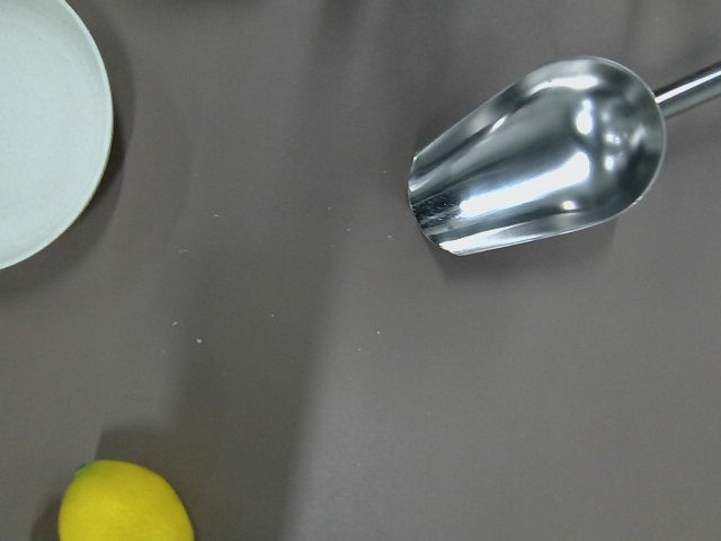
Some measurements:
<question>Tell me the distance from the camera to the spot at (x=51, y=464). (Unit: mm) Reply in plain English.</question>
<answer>Depth: 346 millimetres.</answer>
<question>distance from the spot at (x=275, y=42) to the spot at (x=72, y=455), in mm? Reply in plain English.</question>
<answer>Somewhere around 305 millimetres.</answer>
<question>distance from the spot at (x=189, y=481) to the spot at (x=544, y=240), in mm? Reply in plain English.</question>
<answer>About 280 millimetres, straight-line.</answer>
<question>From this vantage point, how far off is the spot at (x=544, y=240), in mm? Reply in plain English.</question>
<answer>It's roughly 336 millimetres from the lens.</answer>
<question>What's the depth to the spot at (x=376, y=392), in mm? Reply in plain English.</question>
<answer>It's about 340 millimetres away.</answer>
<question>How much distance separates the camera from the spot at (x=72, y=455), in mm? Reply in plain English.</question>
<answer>About 345 millimetres.</answer>
